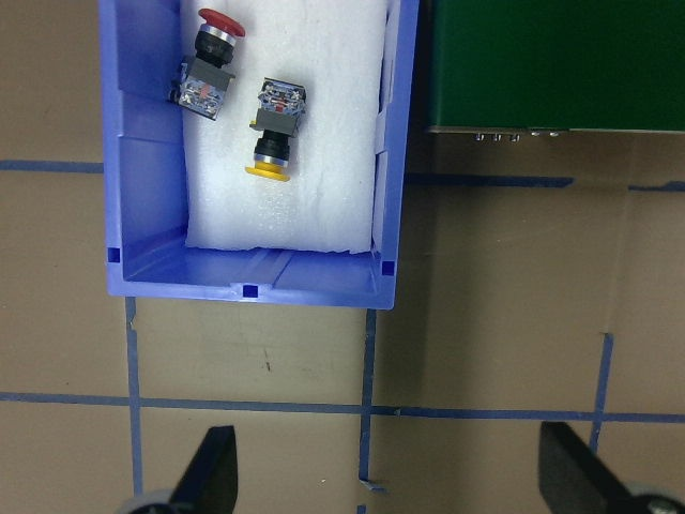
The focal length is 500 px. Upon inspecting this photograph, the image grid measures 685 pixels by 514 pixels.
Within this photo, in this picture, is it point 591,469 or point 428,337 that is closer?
point 591,469

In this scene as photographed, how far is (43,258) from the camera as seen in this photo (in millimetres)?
478

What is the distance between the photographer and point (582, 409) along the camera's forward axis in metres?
0.509

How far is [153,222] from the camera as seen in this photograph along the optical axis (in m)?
0.385

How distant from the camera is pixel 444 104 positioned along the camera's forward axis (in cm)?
37.8

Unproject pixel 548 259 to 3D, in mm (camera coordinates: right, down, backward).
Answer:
(195, 1, -477)

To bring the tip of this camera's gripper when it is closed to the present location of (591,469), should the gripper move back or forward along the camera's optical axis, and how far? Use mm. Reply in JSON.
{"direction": "back", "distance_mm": 43}

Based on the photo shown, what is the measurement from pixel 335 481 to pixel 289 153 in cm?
34.5

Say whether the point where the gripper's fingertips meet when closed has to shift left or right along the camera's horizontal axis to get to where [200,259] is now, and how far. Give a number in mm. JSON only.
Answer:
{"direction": "left", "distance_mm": 132}

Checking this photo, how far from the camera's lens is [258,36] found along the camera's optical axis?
409 millimetres

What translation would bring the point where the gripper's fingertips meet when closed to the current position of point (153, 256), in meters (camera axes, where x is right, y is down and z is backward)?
(-0.162, -0.059, -0.227)

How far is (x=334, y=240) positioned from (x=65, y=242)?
261 millimetres

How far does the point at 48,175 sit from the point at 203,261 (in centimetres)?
19.0

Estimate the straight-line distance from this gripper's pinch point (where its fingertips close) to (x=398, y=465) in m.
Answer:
0.397

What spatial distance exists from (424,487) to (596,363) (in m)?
0.220

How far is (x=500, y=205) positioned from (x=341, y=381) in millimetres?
233

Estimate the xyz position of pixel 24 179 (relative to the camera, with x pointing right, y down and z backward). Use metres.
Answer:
(-0.301, -0.075, -0.463)

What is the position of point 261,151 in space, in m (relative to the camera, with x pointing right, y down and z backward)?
(-0.067, -0.086, -0.397)

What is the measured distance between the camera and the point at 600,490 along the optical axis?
0.110 m

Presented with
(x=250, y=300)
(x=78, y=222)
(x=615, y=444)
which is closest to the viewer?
(x=250, y=300)

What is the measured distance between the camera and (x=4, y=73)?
1.459 feet

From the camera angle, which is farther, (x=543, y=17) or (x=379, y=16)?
(x=379, y=16)

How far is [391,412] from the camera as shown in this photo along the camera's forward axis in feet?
1.672

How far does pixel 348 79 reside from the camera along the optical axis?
0.413m

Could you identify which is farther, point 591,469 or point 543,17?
point 543,17

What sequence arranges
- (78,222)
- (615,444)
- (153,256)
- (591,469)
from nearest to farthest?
1. (591,469)
2. (153,256)
3. (78,222)
4. (615,444)

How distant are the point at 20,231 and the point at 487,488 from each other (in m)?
0.538
